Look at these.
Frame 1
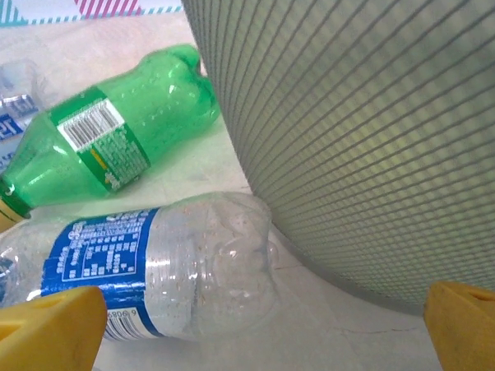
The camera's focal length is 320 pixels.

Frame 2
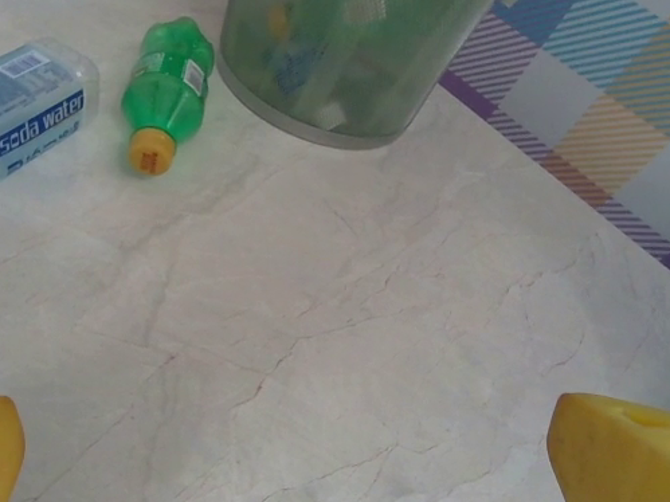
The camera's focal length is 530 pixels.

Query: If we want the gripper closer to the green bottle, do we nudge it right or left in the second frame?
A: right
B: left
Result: B
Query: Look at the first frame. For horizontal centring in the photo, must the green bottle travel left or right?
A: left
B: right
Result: B
